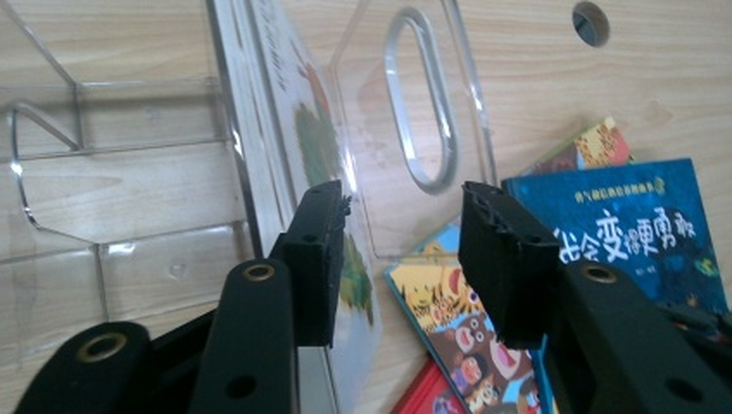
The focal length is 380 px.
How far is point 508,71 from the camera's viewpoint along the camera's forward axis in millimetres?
331

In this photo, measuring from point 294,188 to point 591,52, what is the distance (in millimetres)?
372

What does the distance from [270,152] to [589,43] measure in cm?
37.9

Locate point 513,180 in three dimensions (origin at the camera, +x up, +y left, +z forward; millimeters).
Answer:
(20, -111, 281)

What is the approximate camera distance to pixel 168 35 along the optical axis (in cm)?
24.4

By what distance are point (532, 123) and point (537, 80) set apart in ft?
0.144

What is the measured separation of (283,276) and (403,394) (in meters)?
0.225

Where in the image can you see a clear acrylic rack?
(415, 104)

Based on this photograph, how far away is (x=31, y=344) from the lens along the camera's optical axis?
0.654 feet

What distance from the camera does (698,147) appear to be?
0.401 meters

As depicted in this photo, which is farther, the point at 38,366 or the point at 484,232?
the point at 38,366

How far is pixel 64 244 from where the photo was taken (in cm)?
21.0

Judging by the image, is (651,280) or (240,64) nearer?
(240,64)

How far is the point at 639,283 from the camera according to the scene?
1.000ft

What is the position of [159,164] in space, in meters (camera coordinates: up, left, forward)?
(0.026, 0.128, 0.231)

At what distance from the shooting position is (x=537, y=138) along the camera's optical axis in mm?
331

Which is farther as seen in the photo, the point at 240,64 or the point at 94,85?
the point at 94,85

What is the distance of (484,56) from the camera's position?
325 millimetres
